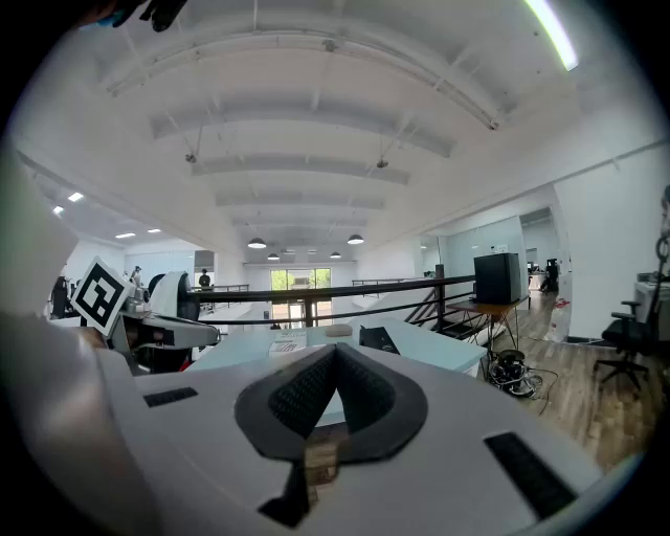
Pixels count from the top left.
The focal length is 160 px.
Quick one: depth of the spot at pixel 405,147, in feet? 8.5 ft
Next: the spot at pixel 337,120 or the spot at pixel 437,218, which is closer to the camera? the spot at pixel 337,120
Compute the norm of the vector from the spot at pixel 244,184 to the spot at pixel 437,218. Answer in feet. 16.3 ft
Which one is farther, camera-wise: the spot at pixel 476,207 or the spot at pixel 244,184? the spot at pixel 244,184
